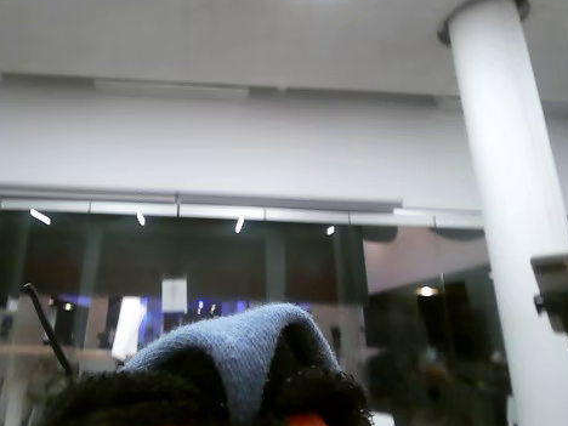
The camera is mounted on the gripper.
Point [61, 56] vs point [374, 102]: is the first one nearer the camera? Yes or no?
Yes.

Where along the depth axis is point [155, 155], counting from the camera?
2.68 meters.

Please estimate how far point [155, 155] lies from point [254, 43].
0.98 meters.

